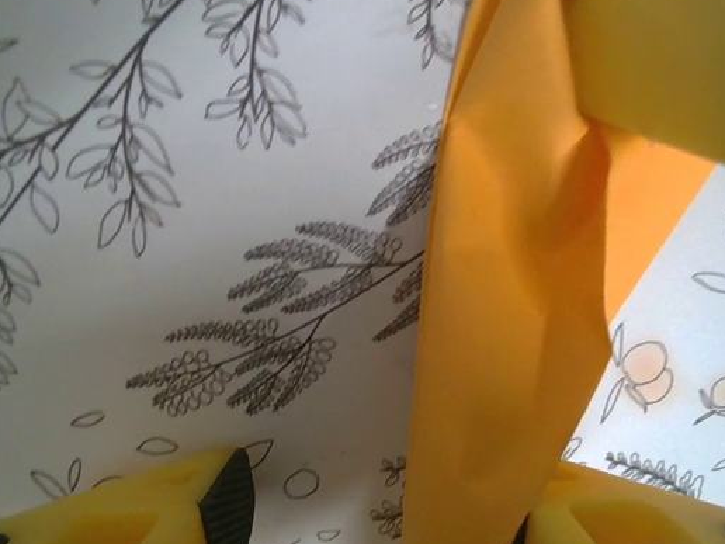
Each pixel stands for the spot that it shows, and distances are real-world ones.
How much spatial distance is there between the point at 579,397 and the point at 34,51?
0.10 m

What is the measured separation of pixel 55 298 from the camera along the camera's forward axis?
0.280 ft

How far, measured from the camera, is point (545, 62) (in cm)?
8.5

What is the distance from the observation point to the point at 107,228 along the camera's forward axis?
0.278 feet

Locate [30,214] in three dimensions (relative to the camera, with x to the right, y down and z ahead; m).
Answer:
(-0.051, -0.009, 0.082)

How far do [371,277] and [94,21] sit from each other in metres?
0.06

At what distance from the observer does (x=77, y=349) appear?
0.286ft

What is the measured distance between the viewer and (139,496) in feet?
0.23

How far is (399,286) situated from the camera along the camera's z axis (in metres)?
0.10

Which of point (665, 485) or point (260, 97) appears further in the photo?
point (665, 485)

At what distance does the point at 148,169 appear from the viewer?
0.276ft

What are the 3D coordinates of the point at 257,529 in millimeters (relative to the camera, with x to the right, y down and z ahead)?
(-19, 47, 99)

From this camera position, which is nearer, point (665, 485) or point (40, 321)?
point (40, 321)

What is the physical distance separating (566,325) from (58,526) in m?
0.07

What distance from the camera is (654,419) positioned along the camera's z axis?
0.359 ft

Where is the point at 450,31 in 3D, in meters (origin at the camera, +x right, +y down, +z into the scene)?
(0.014, -0.039, 0.088)

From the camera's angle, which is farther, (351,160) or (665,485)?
(665,485)

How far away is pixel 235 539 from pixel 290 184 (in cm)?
5.6

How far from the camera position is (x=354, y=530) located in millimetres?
102

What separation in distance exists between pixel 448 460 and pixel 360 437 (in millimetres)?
19

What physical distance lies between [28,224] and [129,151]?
1.9cm
